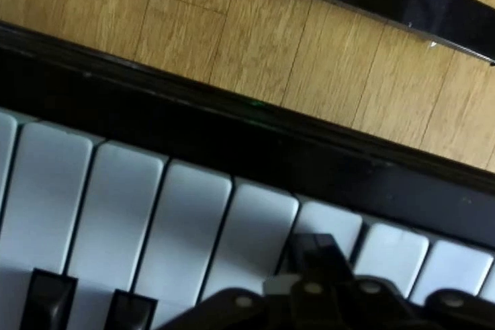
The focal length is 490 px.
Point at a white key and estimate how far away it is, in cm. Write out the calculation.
Pixel: (326, 218)
Endpoints: (298, 215), (358, 236)
Size in the image = sqrt((358 - 298)^2 + (236 - 215)^2) = 64 px
Physical size ≈ 2.2 cm
Depth = focal length * physical size / size in the image = 490 * 2.2 / 64 = 16.8 cm
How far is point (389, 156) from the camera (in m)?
0.187
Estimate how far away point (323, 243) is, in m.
0.158
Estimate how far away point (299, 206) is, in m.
0.168
